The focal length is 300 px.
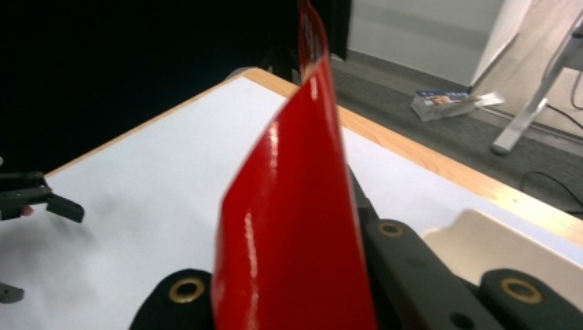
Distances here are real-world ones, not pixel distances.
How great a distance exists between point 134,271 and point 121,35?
0.765 m

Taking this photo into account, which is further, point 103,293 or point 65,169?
point 65,169

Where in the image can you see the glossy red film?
[296, 227]

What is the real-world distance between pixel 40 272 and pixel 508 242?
0.480m

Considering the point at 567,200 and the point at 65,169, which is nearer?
the point at 65,169

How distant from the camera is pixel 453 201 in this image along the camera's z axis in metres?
0.374

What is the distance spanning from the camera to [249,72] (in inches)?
24.71

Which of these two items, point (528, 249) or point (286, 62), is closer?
point (528, 249)

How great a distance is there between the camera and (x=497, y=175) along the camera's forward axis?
1.157m

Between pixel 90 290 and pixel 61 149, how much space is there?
69.6 cm

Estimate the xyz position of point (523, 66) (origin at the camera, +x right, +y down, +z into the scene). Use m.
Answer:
(1.306, -0.551, 1.667)

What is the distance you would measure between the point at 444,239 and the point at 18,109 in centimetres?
94.7

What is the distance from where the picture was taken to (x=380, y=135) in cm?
47.6

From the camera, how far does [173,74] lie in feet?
3.369

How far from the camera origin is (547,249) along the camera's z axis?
8.93 inches

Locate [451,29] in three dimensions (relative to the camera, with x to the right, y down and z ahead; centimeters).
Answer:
(73.7, -62.0, 136.0)

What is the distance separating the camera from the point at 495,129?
133.4 cm

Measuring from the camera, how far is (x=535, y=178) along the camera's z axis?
3.741ft
